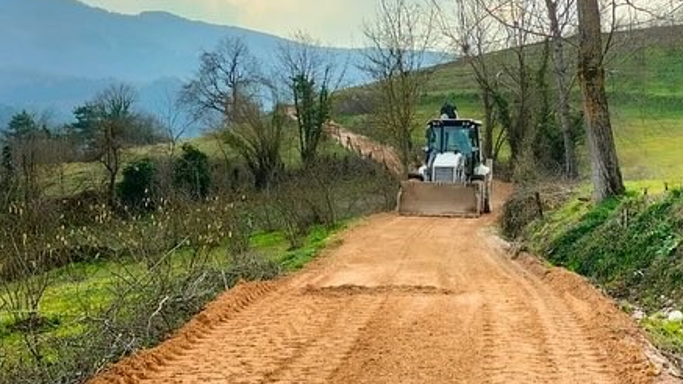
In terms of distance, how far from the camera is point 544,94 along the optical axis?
43.8 metres

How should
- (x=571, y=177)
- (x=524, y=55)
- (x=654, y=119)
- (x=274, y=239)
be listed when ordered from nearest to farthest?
1. (x=274, y=239)
2. (x=571, y=177)
3. (x=524, y=55)
4. (x=654, y=119)

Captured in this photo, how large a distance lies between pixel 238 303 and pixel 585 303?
16.4ft

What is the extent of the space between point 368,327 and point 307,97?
128ft

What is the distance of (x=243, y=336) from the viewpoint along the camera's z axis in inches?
425

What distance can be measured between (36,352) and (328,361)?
10.5 ft

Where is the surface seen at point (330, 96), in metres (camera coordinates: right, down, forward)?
(-0.58, -5.53, 52.02)

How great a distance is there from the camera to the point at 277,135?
47.2m

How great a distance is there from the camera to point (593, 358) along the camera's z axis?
29.5ft

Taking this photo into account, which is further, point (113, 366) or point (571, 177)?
point (571, 177)

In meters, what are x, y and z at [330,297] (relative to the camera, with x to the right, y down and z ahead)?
(-0.16, 1.60, 13.46)

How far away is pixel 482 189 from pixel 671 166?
480 inches

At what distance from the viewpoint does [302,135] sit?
165 feet

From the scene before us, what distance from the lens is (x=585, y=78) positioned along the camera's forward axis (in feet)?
64.8

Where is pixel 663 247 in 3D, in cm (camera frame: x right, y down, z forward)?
(527, 90, 1423)

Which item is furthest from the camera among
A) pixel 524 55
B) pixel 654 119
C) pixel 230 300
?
pixel 654 119

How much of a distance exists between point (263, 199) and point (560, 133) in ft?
57.8

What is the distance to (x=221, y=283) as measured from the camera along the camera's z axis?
14874 millimetres

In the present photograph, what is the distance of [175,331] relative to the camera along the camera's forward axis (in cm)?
1122

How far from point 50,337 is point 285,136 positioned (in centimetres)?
4112

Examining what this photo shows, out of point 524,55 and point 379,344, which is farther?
point 524,55

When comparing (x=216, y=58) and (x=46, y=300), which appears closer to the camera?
(x=46, y=300)

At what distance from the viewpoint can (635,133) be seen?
171ft
